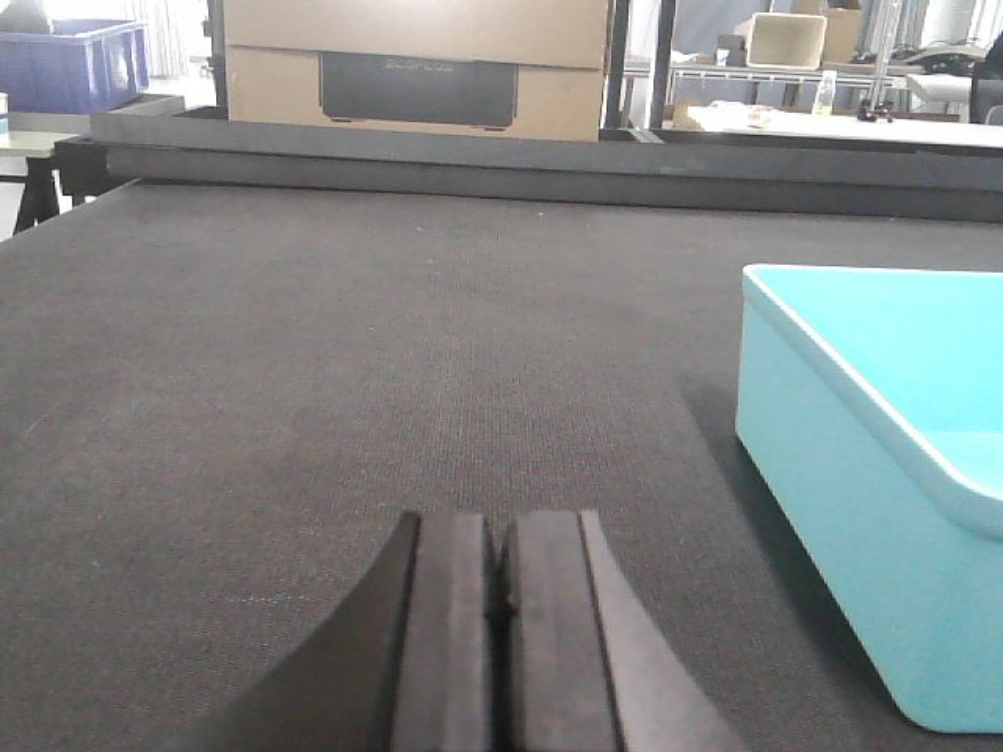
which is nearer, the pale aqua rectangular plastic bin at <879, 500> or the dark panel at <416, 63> pale aqua rectangular plastic bin
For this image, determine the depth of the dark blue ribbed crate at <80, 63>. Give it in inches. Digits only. 59.9
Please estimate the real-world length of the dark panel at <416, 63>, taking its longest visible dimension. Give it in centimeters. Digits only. 23.7
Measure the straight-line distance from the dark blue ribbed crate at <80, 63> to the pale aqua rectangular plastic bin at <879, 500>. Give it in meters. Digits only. 1.618
